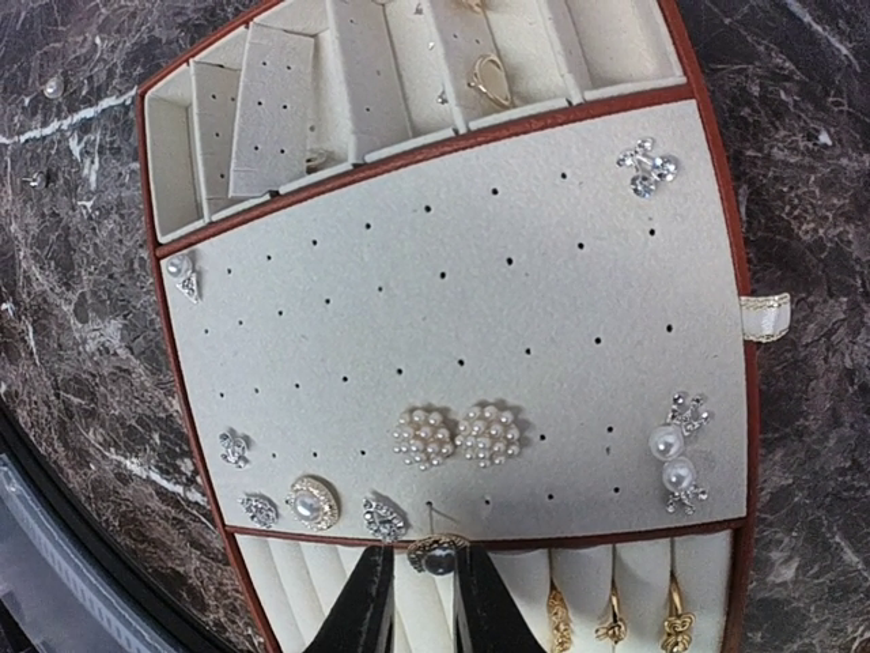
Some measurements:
After a horizontal flip of the picture, which one should I tell a viewer is the rightmost, the pearl at pixel x=52, y=86 or the small gold-rimmed earring at pixel x=438, y=555? -> the pearl
For a vector drawn from the small gold-rimmed earring at pixel x=438, y=555 to the pearl at pixel x=52, y=86 in image coordinates, does its horizontal component point left or right? -> left
Someone ordered these by distance from the lens, farthest first: the pearl at pixel x=52, y=86, then the small gold-rimmed earring at pixel x=438, y=555. Is that wrong or correct? -> correct
